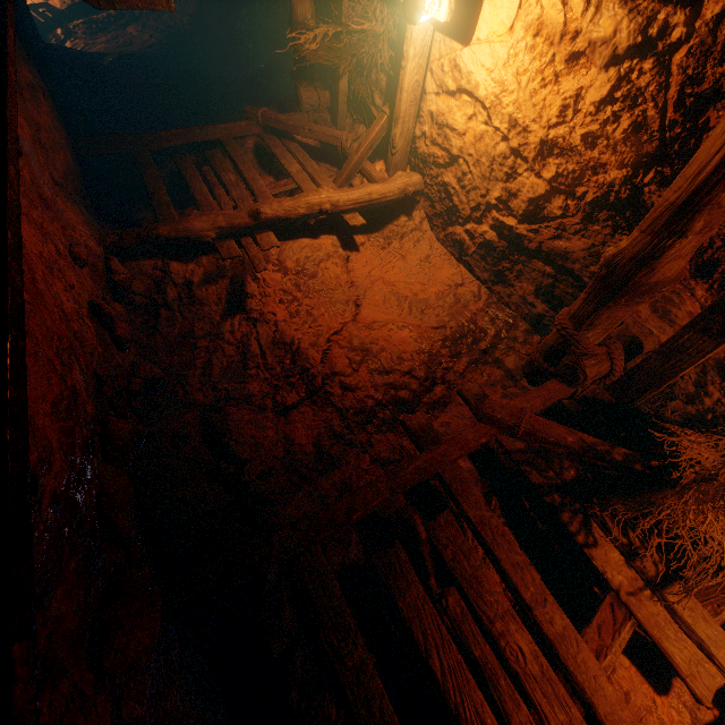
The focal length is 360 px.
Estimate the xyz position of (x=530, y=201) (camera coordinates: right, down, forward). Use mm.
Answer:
(1827, -1753, 3938)

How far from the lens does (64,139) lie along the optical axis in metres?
4.56

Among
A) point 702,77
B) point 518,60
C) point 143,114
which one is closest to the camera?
point 702,77

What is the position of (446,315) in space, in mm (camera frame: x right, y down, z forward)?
(1130, -630, 4855)

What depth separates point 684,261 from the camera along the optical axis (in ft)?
8.14

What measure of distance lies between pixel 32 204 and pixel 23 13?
274 inches

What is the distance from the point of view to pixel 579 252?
149 inches

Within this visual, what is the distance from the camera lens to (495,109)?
3.96 meters

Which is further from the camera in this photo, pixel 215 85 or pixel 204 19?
pixel 204 19

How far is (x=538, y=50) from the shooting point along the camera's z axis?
133 inches

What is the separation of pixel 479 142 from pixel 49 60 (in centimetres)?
815

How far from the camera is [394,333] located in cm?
447

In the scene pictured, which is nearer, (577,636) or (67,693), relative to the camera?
(67,693)

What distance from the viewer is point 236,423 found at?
366cm

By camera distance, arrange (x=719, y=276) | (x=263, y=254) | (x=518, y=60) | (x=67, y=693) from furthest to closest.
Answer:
(x=263, y=254), (x=518, y=60), (x=719, y=276), (x=67, y=693)

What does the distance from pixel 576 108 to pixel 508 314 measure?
2.30 meters

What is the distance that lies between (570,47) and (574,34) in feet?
0.26

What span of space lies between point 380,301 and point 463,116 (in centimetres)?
247

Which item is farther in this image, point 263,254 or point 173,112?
point 173,112

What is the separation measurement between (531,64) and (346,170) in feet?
9.42

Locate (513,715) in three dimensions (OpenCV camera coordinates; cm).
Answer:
(94, 219, 225)

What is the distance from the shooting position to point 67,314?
2.37 meters

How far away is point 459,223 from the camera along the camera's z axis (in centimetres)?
519
